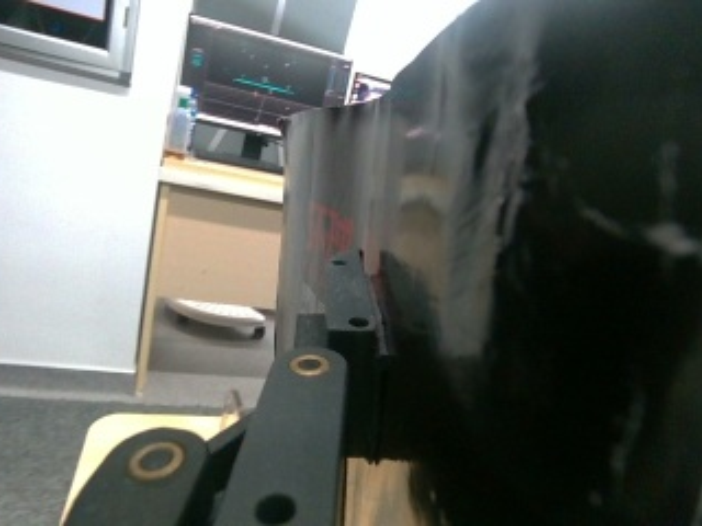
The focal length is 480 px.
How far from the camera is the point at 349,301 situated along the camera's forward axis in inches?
3.67

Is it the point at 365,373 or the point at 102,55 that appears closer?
the point at 365,373

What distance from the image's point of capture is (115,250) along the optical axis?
4.447ft

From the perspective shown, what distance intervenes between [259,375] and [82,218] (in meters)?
0.83

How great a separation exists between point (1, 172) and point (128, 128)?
34.8 centimetres

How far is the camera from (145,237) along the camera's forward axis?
1.37 m

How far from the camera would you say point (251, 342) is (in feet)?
6.57

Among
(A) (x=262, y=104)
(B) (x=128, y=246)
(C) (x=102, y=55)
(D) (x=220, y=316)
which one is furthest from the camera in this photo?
(D) (x=220, y=316)

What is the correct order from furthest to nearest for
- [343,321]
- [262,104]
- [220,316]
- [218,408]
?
[220,316], [262,104], [218,408], [343,321]

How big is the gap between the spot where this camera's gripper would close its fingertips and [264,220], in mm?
1395

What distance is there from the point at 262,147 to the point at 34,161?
31.38 inches

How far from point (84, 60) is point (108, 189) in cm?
34.0

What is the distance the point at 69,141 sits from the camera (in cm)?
124.2

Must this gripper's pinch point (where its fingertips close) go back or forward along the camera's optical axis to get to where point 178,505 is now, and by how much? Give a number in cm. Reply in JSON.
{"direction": "back", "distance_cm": 6.3}

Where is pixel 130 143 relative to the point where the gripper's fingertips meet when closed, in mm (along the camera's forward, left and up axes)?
(1175, 616, 340)

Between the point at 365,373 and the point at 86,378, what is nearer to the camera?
the point at 365,373

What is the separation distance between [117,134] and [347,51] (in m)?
0.91

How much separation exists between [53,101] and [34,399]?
2.770 ft

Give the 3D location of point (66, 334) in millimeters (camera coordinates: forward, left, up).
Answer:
(1379, 851, -214)

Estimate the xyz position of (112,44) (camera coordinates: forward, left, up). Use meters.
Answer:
(1.217, 0.627, 0.575)

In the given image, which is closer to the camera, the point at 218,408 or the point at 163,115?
the point at 163,115

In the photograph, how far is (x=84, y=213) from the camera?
1.30 meters

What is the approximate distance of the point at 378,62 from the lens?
181.7 centimetres

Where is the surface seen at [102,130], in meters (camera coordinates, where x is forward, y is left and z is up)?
(1.259, 0.678, 0.362)

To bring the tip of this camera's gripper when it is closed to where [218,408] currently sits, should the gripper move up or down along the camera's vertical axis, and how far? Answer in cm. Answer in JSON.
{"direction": "down", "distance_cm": 45.9}

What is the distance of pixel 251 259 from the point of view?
4.926 ft

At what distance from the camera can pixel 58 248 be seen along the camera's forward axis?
51.44 inches
